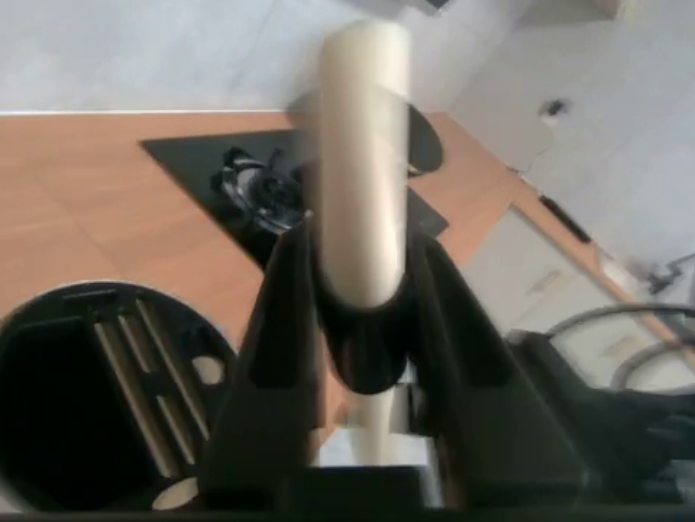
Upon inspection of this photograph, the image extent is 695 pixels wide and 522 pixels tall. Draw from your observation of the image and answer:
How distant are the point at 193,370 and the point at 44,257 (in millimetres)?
339

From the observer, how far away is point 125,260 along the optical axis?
557 mm

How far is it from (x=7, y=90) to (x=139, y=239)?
9.47 inches

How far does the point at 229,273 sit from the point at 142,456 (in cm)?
44.1

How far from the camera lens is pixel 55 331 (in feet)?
0.756

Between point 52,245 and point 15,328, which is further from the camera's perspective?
point 52,245

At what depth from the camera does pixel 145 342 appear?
25.5 cm

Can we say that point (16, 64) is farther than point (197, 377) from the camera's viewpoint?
Yes

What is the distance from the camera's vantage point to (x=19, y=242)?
48.2 cm

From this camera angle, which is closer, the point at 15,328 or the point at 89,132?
the point at 15,328

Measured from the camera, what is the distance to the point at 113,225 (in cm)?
58.0

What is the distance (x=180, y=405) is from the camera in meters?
0.242

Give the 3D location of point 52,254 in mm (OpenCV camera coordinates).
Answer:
(-323, -7, 499)

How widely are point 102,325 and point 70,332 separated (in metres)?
0.016

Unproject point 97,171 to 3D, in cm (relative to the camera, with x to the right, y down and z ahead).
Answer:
(-33.5, -11.9, 61.7)

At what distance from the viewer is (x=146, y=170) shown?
0.665 m

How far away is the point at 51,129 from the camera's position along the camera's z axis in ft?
1.973

